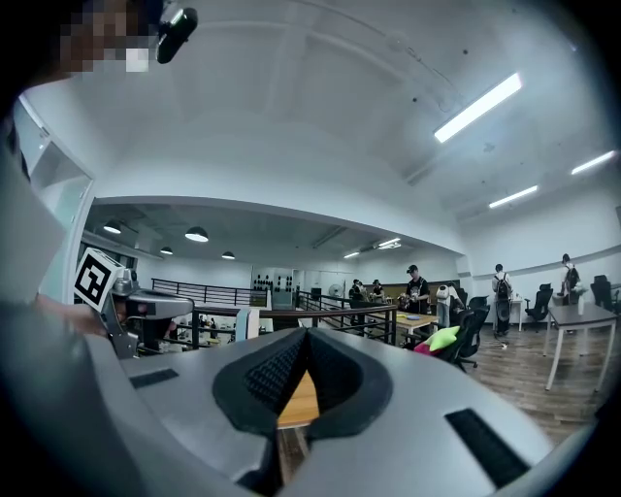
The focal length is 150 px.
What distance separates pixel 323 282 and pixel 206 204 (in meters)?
6.079

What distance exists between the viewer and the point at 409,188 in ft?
8.540

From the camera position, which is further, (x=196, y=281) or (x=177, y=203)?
(x=196, y=281)

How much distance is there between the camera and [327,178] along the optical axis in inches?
75.52

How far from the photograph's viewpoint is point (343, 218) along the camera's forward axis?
183.4cm

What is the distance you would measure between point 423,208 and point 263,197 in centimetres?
321.1

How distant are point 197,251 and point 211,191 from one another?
5.873 metres

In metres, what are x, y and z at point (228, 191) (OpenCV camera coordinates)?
(-0.909, -0.702, 1.431)

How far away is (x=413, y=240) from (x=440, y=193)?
177.5 centimetres

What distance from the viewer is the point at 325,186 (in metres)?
1.869

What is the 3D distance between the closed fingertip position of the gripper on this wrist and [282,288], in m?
8.405

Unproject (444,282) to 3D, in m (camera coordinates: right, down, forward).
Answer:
(4.472, 0.934, 3.822)

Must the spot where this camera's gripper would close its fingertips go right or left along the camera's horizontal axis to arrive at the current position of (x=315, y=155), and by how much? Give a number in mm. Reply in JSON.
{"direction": "right", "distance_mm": 88}

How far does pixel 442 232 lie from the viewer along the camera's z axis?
9.095 ft

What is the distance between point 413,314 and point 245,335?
285.2 cm

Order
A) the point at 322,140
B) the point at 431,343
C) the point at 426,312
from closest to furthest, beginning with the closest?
the point at 431,343 → the point at 322,140 → the point at 426,312

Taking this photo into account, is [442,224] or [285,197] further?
[442,224]

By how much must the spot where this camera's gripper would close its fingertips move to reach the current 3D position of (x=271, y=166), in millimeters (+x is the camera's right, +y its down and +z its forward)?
(-491, -1176, 1558)

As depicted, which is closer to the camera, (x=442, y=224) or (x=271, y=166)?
(x=271, y=166)

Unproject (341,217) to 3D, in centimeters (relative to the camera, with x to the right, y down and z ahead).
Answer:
(39.4, -47.4, 182.8)

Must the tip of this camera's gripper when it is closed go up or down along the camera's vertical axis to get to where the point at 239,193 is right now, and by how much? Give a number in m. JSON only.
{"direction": "up", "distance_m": 0.734}

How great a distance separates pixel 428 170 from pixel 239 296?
786.8 centimetres

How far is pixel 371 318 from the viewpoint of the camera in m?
2.794

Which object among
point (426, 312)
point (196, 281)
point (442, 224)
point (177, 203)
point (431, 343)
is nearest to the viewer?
point (431, 343)

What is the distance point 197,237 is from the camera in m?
2.605

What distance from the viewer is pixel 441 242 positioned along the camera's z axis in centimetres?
264.3

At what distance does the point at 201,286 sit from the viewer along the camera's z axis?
5.546m
